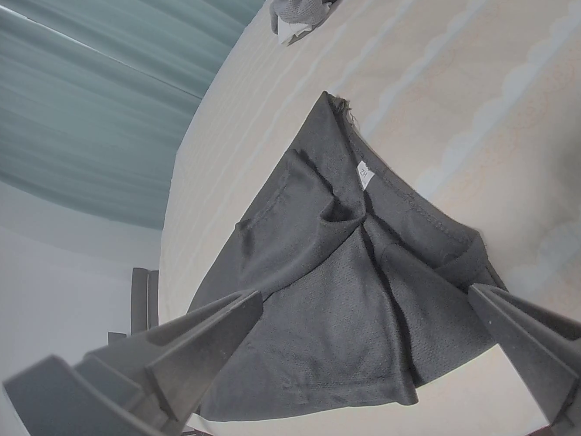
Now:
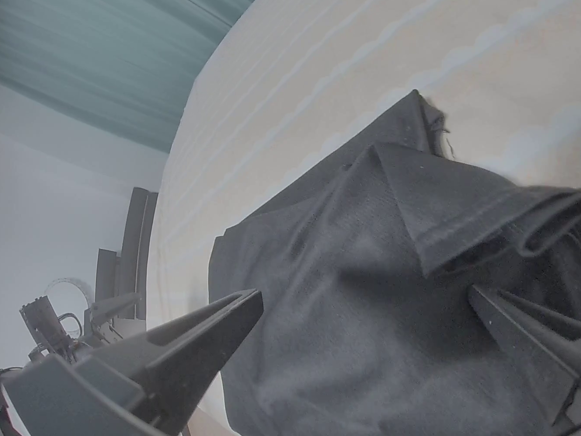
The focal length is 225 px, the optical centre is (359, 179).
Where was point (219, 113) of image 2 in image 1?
[205, 167]
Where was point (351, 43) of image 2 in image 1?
[292, 81]
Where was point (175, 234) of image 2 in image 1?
[181, 282]
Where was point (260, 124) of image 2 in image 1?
[240, 158]
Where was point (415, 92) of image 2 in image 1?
[325, 92]
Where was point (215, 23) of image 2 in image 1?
[186, 97]
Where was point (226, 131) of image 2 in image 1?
[214, 176]
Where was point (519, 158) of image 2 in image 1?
[388, 104]
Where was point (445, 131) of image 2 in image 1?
[348, 109]
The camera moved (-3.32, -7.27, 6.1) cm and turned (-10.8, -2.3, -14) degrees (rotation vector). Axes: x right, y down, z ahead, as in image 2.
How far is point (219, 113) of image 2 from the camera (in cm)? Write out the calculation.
Match in image 1: (205, 167)
Lens distortion: too large to triangulate
Depth ~ 44.0 cm
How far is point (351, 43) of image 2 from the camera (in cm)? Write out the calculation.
Match in image 1: (292, 81)
Lens distortion: too large to triangulate
Depth ~ 21.0 cm
